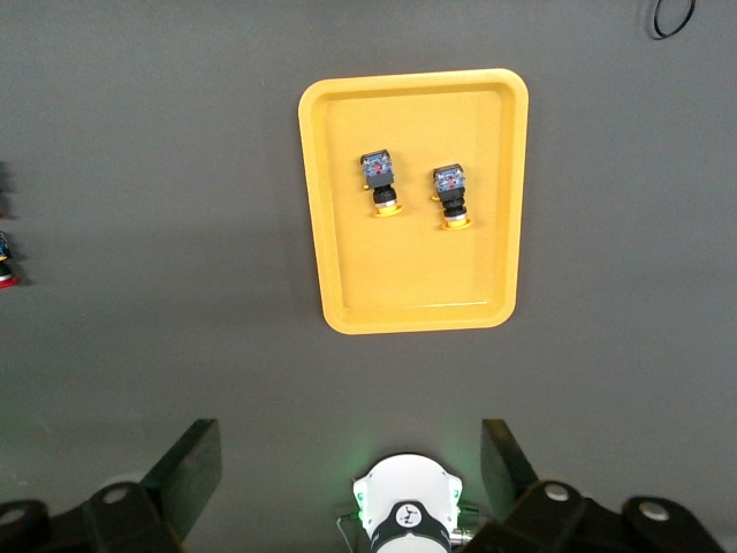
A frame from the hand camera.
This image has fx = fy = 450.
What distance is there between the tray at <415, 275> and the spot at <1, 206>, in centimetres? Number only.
57.0
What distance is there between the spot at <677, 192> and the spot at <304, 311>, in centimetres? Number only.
52.8
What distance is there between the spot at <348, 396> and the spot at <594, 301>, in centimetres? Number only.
39.9
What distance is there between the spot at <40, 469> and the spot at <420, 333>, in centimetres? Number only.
72.5
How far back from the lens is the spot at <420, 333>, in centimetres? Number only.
66.6
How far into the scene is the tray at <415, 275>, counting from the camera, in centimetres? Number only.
62.7
